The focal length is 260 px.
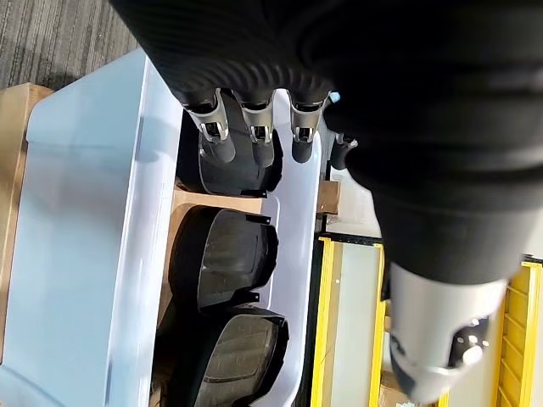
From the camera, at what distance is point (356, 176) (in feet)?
0.219

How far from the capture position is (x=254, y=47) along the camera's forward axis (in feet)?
0.222

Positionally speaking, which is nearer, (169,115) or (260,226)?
(169,115)

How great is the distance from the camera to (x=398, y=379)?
0.260ft

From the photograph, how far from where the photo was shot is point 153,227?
8.07 inches

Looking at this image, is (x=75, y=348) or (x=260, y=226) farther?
(x=260, y=226)

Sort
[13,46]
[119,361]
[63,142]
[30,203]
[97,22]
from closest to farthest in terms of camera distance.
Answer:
[119,361], [63,142], [30,203], [13,46], [97,22]

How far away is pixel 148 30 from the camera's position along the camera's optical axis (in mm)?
68

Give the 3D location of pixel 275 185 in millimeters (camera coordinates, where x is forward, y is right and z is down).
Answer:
(493, -3, -63)

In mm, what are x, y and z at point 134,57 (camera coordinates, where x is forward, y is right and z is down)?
(211, -112, -128)

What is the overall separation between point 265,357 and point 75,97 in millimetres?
448

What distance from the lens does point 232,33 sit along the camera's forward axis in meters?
0.064

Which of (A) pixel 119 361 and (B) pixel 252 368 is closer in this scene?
(A) pixel 119 361

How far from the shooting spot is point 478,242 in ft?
0.172

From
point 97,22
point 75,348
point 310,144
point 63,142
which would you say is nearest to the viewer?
point 310,144

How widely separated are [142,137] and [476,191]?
21.6 cm

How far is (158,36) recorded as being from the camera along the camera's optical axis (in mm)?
70

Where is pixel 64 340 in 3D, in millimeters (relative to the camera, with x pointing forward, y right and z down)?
(246, -196, 112)

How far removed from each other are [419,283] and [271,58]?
0.225 ft

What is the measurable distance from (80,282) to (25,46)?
0.425m

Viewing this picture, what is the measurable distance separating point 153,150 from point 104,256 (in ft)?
0.317

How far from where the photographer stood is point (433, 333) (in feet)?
0.208

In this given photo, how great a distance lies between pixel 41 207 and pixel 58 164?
0.054 meters
